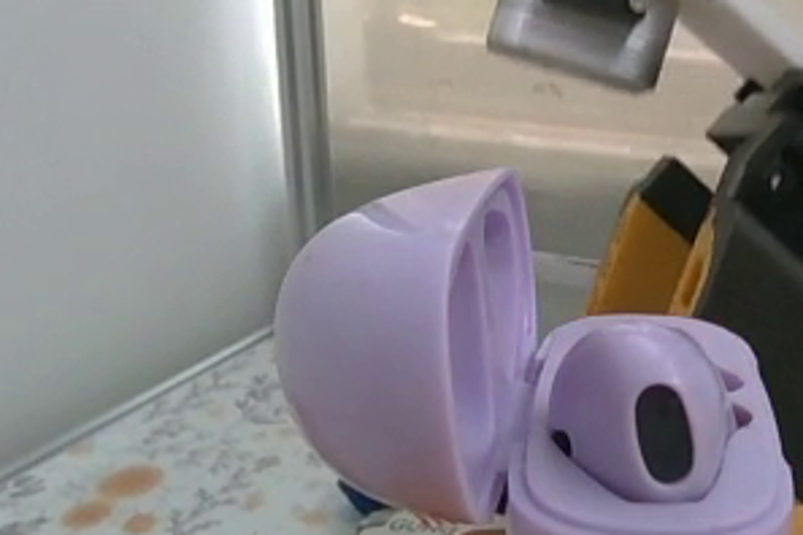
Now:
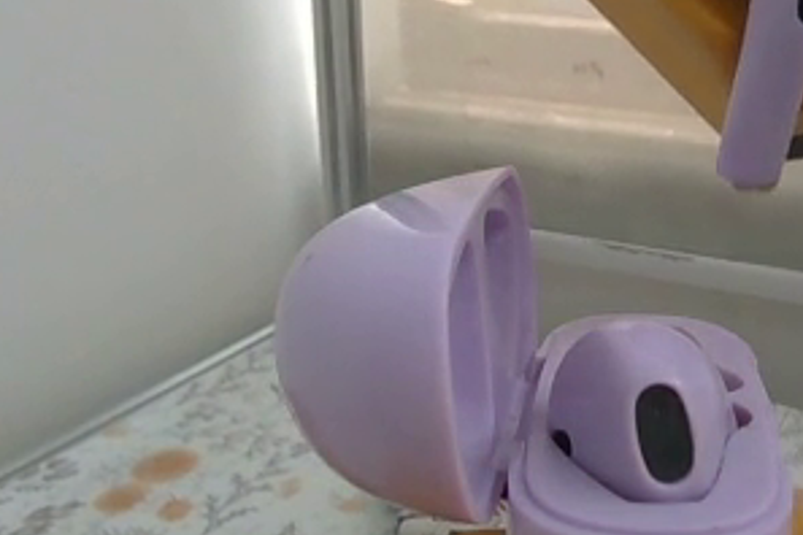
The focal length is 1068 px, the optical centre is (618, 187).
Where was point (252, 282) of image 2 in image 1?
[218, 301]
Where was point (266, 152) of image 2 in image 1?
[231, 173]
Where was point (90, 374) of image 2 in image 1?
[57, 393]
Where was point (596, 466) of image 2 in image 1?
on the gripper
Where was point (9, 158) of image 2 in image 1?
out of view
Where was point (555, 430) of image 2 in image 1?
on the gripper
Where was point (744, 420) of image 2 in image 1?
on the gripper
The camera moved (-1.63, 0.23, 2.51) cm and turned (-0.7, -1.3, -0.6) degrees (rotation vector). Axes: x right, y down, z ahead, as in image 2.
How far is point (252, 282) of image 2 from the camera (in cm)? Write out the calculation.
Match in image 1: (218, 301)
Lens distortion: small
Corrected for the turn = (218, 301) rotated by (0.7, 1.3, 0.6) degrees = (245, 283)
Disparity in x = 245 - 252 = -7 px, too small to triangulate
Depth ≈ 92.5 cm
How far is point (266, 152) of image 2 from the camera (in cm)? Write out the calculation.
Match in image 1: (231, 173)
Lens distortion: small
Corrected for the turn = (231, 173) rotated by (0.7, 1.3, 0.6) degrees = (258, 156)
Disparity in x = 258 - 266 = -8 px, too small to triangulate
Depth ≈ 91.5 cm
